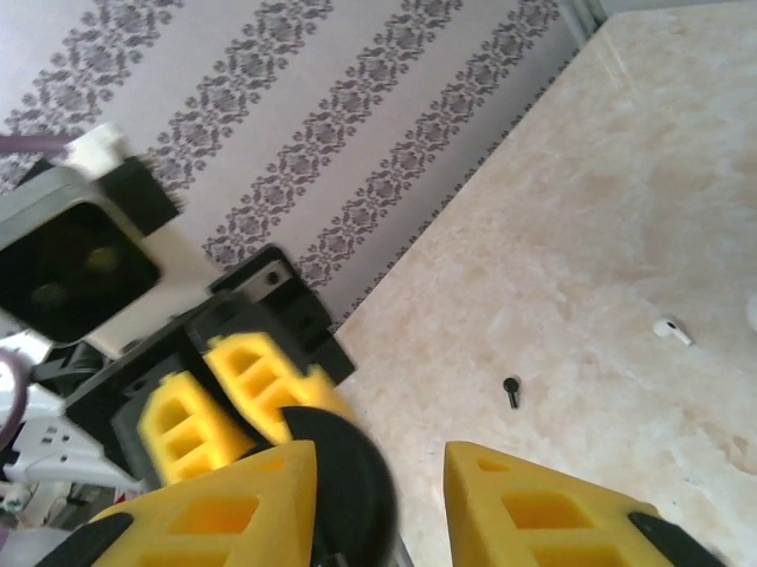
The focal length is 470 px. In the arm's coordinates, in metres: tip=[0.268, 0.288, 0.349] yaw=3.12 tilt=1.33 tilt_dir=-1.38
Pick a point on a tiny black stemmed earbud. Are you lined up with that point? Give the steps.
Tiny black stemmed earbud: at (512, 390)
Going straight down, the gripper lands: below the picture
Error right in the picture ≈ -0.106 m
Error up in the picture ≈ 0.226 m
Picture right, in the arm's axes = (cos(yaw), sin(yaw)) = (cos(3.12), sin(3.12)) = (-1.000, 0.022)
Picture up, in the arm's axes = (-sin(yaw), cos(yaw)) = (-0.022, -1.000)
Move = error right × picture right + error up × picture up = -0.106 × (-1.000, 0.022) + 0.226 × (-0.022, -1.000) = (0.101, -0.228) m
Target = tip + move = (0.268, 0.288) + (0.101, -0.228) = (0.369, 0.060) m
Length of the move = √(0.101² + (-0.228)²) = 0.249 m
Lined up (within 0.02 m)? 0.249 ≥ 0.02, so no
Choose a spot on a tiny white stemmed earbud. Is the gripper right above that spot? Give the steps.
Tiny white stemmed earbud: at (671, 332)
Going straight down, the gripper lands: below the picture
Error right in the picture ≈ 0.047 m
Error up in the picture ≈ 0.213 m
Picture right, in the arm's axes = (cos(yaw), sin(yaw)) = (cos(3.12), sin(3.12)) = (-1.000, 0.022)
Picture up, in the arm's axes = (-sin(yaw), cos(yaw)) = (-0.022, -1.000)
Move = error right × picture right + error up × picture up = 0.047 × (-1.000, 0.022) + 0.213 × (-0.022, -1.000) = (-0.052, -0.212) m
Target = tip + move = (0.268, 0.288) + (-0.052, -0.212) = (0.216, 0.076) m
Length of the move = √((-0.052)² + (-0.212)²) = 0.218 m
Lined up (within 0.02 m)? 0.218 ≥ 0.02, so no
